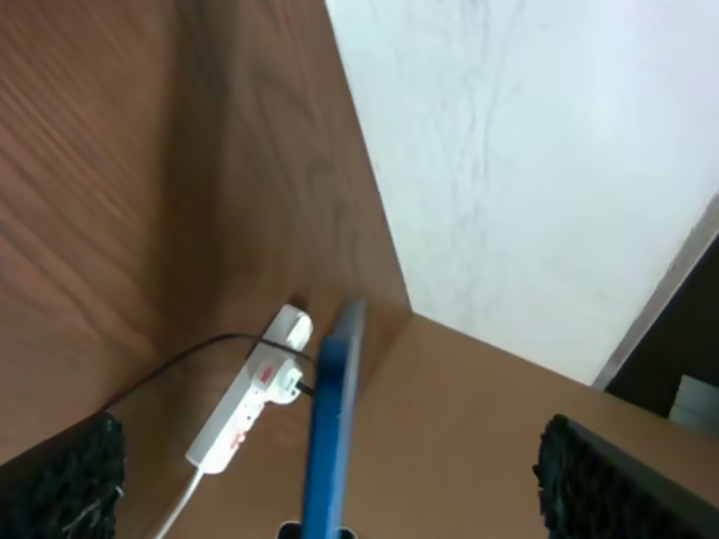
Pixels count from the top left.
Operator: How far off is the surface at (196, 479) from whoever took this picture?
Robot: Roughly 0.528m from the viewpoint.
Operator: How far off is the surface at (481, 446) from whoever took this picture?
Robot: Roughly 0.848m from the viewpoint.
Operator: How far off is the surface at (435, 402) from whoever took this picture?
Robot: Roughly 0.911m from the viewpoint.
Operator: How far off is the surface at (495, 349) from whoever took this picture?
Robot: Roughly 0.940m from the viewpoint.
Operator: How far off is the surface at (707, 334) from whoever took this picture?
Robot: Roughly 0.671m from the viewpoint.
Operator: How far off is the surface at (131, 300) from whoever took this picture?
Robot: Roughly 0.377m from the viewpoint.
